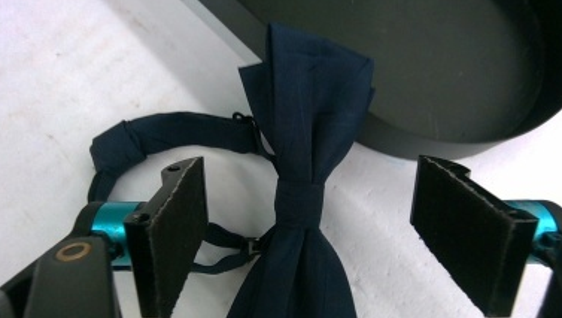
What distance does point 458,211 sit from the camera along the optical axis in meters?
0.08

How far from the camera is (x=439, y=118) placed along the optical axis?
16.9 centimetres

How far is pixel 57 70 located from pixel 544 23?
26.0 centimetres

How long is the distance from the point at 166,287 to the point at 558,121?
8.23 inches

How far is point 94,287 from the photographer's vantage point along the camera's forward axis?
0.05 m

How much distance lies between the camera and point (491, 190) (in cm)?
16.0

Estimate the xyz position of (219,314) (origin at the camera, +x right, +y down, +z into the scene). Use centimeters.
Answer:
(-2.6, 6.5, 13.3)

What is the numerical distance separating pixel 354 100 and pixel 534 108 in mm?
121

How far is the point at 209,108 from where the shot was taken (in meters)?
0.16

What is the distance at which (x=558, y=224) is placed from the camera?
0.233 feet

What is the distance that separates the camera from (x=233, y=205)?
0.15 metres

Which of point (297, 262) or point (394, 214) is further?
point (394, 214)

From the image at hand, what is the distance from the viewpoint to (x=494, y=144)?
14.6 cm

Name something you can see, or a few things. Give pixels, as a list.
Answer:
- navy bow tie (298, 203)

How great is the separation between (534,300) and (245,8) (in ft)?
0.60

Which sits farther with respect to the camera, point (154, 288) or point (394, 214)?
point (394, 214)

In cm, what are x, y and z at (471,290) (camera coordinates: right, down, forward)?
(4.5, 3.1, 7.6)

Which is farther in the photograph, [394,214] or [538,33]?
[538,33]
